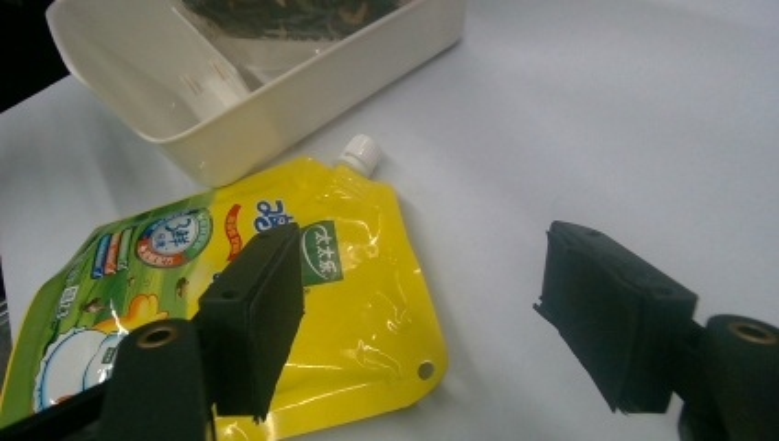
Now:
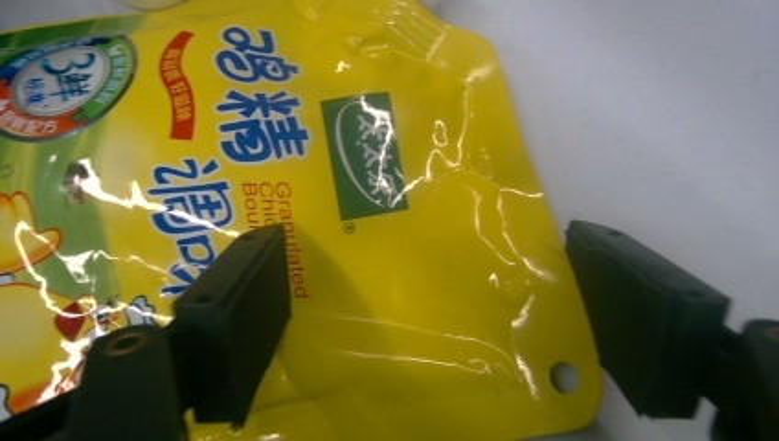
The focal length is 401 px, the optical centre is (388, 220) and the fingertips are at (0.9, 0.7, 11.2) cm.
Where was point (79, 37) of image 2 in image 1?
[183, 210]
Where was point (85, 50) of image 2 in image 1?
[186, 217]
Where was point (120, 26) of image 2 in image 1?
[202, 201]
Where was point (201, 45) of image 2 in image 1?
[245, 214]
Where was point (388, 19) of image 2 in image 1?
[339, 179]
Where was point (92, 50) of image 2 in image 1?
[189, 217]
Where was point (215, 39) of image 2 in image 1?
[253, 209]
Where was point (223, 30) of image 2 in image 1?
[256, 203]
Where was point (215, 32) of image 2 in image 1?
[253, 204]
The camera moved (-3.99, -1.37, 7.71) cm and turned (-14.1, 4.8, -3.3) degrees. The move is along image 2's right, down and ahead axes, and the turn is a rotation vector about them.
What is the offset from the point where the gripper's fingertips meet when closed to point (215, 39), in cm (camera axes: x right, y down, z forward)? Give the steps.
Same point in image 1: (253, 209)
Lens distortion: too large to triangulate
Depth ≈ 11.9 cm
Right of the camera = (x − centre x) × depth / focal length = (215 − 388) × 11.9 / 401 = -5.1 cm
Down from the camera = (y − centre y) × depth / focal length = (39 − 220) × 11.9 / 401 = -5.4 cm
Offset = (right, down, depth) − fingertips = (-5.1, -5.4, 11.9) − (0.9, 0.7, 11.2) = (-6.0, -6.1, 0.7) cm
Between the fingers? no
